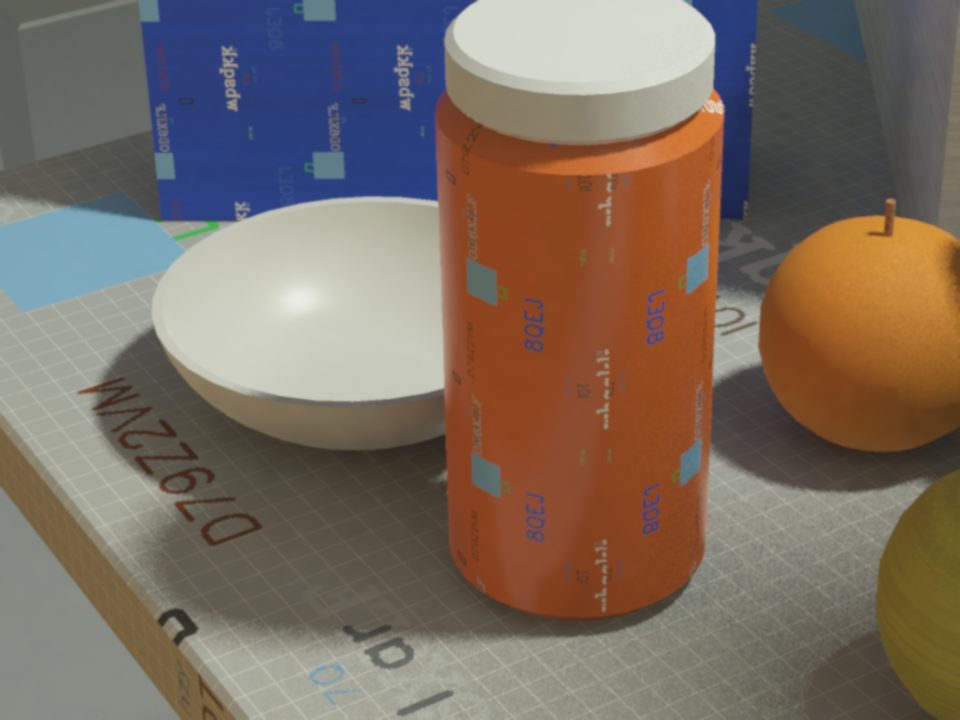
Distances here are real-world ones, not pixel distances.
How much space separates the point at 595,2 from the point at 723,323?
0.606 ft

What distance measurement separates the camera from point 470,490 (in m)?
0.560

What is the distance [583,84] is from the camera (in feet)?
1.615

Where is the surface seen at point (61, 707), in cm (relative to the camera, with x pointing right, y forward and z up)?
(-35.8, 195.8, -29.7)

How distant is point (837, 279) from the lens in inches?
23.71

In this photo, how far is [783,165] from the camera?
2.560 ft

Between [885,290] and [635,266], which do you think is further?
[885,290]

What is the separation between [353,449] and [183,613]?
0.236 feet

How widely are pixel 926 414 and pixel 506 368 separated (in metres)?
0.133

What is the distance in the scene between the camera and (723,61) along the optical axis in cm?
71.8

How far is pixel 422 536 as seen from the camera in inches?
23.75

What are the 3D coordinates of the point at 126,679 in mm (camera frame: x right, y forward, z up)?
(-307, 1988, -277)

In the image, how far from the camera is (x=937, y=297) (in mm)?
597

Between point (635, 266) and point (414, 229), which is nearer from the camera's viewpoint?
point (635, 266)

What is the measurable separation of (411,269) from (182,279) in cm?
7.3

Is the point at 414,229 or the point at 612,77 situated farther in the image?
the point at 414,229

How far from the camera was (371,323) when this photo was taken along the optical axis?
2.256ft
